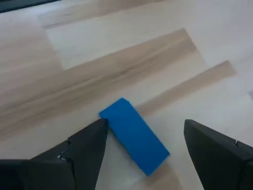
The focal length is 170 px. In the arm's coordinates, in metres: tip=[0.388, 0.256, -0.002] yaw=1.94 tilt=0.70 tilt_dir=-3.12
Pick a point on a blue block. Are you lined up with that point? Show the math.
Blue block: at (134, 135)
Spot straight below the gripper: (142, 126)
Gap right in the image: about -0.006 m
Gap up in the image: about -0.006 m
Image right, in the arm's axes = (cos(yaw), sin(yaw)) = (cos(1.94), sin(1.94)) = (-0.361, 0.933)
Image up, in the arm's axes = (-sin(yaw), cos(yaw)) = (-0.933, -0.361)
Move = gap right * image right + gap up * image up = -0.006 * (-0.361, 0.933) + (-0.006) * (-0.933, -0.361) = (0.008, -0.003) m
Target = tip + move = (0.388, 0.256) + (0.008, -0.003) = (0.396, 0.253) m
Distance to move = sqrt(0.008^2 + (-0.003)^2) = 0.009 m
Lined up (within 0.02 m)? 0.009 < 0.02, so yes
